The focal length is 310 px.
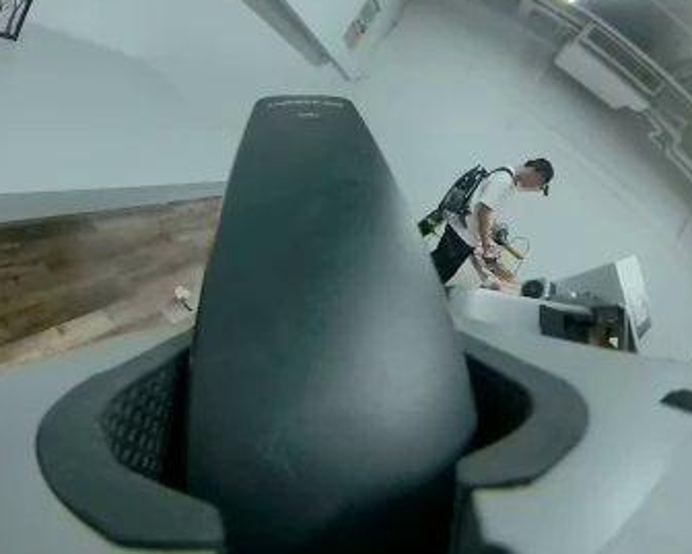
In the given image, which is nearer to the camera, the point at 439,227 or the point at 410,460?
the point at 410,460

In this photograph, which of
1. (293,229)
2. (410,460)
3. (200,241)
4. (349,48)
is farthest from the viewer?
(349,48)

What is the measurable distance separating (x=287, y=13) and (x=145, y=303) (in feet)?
6.24

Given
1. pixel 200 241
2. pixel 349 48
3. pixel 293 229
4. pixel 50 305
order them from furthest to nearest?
pixel 349 48 → pixel 200 241 → pixel 50 305 → pixel 293 229

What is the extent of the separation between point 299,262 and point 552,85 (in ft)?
12.24

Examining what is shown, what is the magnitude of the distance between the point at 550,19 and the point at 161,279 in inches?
148.73

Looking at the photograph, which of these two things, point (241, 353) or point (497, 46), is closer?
point (241, 353)

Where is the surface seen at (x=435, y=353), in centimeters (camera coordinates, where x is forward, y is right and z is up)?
(8.5, 2.4, -2.1)

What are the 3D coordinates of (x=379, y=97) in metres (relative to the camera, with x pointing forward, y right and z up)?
(2.890, 0.395, 1.857)

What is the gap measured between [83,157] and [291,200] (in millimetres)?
501

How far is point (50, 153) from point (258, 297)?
50.1cm

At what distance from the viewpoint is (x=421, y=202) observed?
320.9cm

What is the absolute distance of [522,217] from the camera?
10.035 ft

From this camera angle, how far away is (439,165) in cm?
302.9

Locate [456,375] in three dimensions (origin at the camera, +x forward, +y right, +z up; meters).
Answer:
(0.082, 0.028, -0.026)

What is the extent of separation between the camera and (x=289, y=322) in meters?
0.09

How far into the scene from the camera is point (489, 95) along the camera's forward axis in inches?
104.89

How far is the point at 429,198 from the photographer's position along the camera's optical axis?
3.17 m

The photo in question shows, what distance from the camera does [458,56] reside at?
257.1 centimetres

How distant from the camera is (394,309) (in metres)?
0.09

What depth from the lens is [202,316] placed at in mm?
82

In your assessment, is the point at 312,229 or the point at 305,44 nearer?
the point at 312,229

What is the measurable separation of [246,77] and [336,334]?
2.19 m
